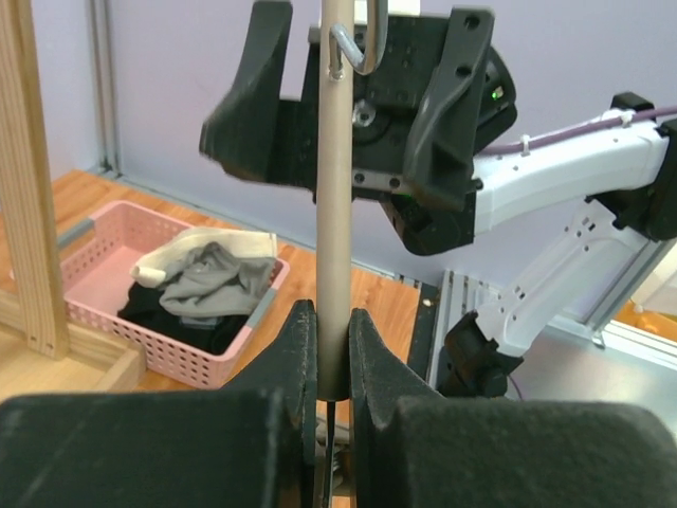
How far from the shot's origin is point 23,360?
0.545 metres

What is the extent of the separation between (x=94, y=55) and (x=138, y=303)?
0.522m

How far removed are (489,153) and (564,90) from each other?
0.378 metres

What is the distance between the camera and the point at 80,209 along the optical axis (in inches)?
31.34

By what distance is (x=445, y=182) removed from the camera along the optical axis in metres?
0.224

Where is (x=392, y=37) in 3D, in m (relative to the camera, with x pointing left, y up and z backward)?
(-0.029, 0.115, -0.244)

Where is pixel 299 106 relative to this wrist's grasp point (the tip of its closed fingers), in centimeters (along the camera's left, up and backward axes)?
(2.2, 10.2, -10.7)

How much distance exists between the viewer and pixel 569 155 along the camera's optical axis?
38.0cm

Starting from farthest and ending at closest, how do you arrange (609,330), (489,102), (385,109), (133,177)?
1. (133,177)
2. (609,330)
3. (489,102)
4. (385,109)

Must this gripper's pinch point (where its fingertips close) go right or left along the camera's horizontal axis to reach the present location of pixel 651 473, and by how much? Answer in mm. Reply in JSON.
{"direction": "right", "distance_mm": 21}

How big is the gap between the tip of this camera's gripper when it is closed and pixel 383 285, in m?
0.681

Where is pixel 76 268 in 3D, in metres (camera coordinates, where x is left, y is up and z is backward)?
(0.374, -0.021, -0.650)

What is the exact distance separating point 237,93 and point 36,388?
49.2 centimetres

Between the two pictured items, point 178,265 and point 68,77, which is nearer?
point 178,265

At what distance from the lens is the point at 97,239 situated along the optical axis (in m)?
0.677

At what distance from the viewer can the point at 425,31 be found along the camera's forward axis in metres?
0.241

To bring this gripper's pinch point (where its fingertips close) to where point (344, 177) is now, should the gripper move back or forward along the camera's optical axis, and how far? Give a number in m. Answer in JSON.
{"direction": "back", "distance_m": 0.019}

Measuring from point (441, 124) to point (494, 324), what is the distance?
38.0cm

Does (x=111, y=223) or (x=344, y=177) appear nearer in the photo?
(x=344, y=177)

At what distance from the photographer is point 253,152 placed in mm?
229

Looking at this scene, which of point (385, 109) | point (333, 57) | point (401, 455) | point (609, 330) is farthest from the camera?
point (609, 330)

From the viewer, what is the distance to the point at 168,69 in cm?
83.0

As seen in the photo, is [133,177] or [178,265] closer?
[178,265]

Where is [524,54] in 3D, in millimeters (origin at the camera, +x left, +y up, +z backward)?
(-268, 287, -655)

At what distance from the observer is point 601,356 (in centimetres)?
80.4

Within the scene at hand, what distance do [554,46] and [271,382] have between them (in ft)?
2.338

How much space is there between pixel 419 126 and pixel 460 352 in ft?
1.453
